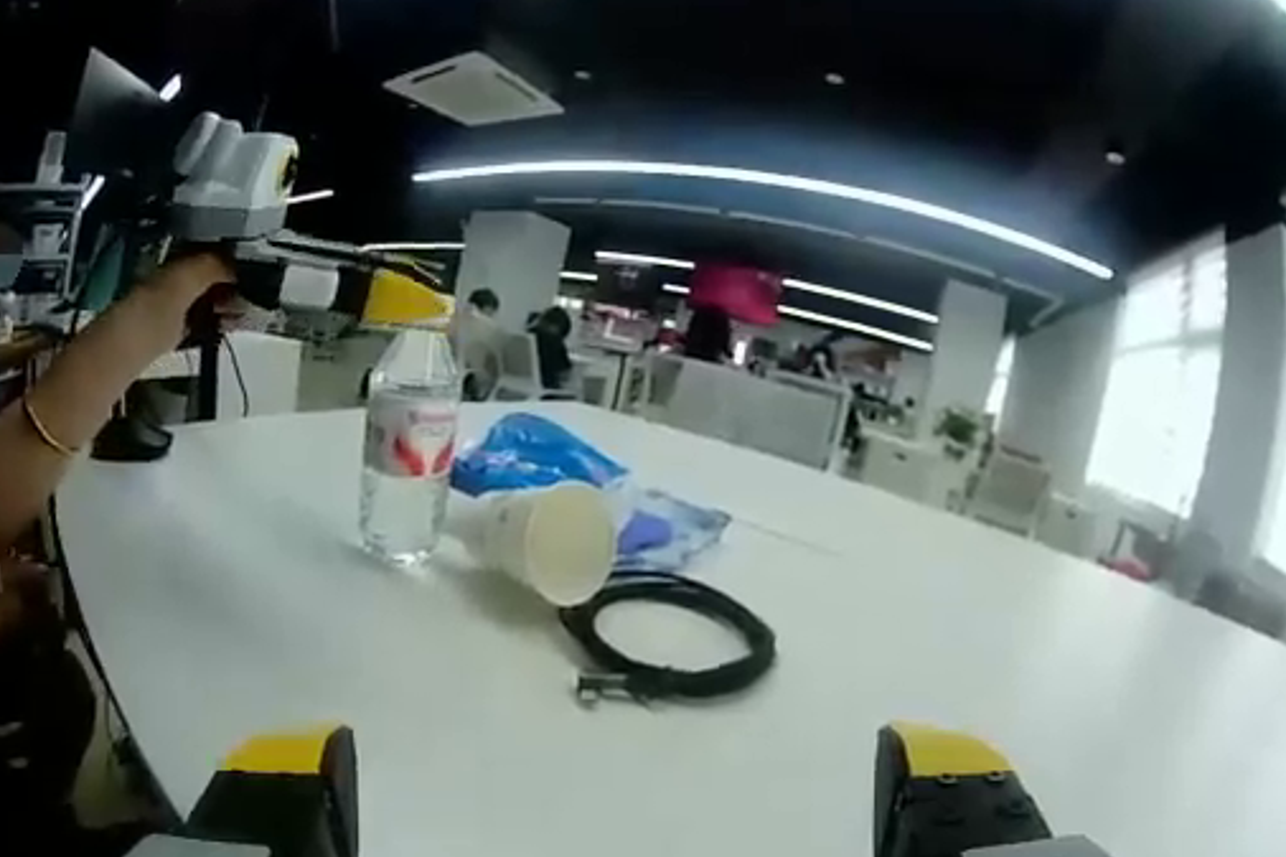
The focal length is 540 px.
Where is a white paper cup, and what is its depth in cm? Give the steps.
Position in the image: (547, 537)
Edge pixels: (477, 558), (615, 537)
Apparent size = √((615 − 477)² + (558 − 537)²) = 140 px
Real size ≈ 8.7 cm
Depth = focal length × real size / apparent size = 540 × 8.7 / 140 = 33.6 cm
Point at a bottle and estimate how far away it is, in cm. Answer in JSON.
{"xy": [412, 410], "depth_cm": 32.3}
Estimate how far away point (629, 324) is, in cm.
413.8
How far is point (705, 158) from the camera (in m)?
3.798
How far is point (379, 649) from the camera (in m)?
0.259
